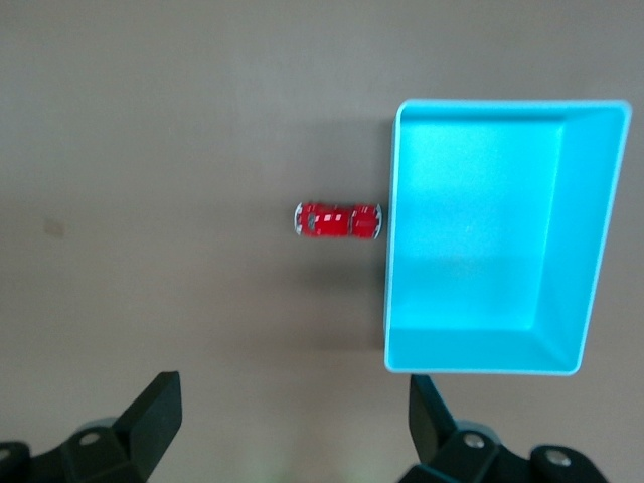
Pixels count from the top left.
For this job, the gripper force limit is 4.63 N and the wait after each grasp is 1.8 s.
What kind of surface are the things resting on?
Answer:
A plain greyish-brown surface
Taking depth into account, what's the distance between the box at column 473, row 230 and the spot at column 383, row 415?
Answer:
0.322 m
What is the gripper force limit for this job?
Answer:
The gripper force limit is 4.63 N.
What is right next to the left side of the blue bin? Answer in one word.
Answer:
Car
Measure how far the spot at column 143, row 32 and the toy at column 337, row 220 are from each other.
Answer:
0.343 m
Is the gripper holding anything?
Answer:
No, the gripper's fingers are open and hold nothing.
